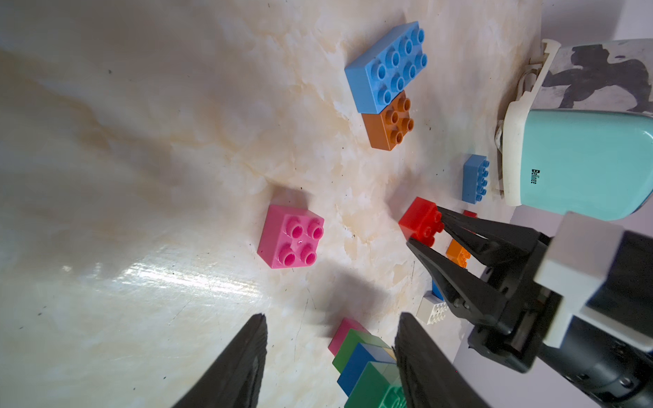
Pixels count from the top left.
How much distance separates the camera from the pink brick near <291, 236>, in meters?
~0.131 m.

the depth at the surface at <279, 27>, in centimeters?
~11.7 cm.

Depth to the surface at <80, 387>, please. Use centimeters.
~10.7 cm.

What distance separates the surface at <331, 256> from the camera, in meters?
~0.195 m.

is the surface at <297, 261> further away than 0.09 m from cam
Yep.

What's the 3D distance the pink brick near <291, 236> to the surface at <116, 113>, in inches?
~3.5 in.

